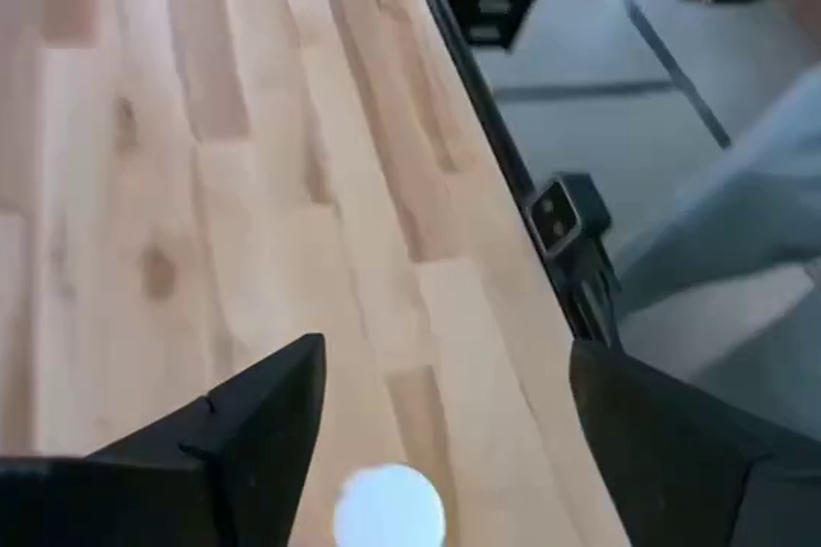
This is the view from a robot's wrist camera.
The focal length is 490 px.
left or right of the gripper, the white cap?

left

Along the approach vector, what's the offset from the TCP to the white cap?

~64 millimeters

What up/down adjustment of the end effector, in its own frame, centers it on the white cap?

down: 105 millimeters

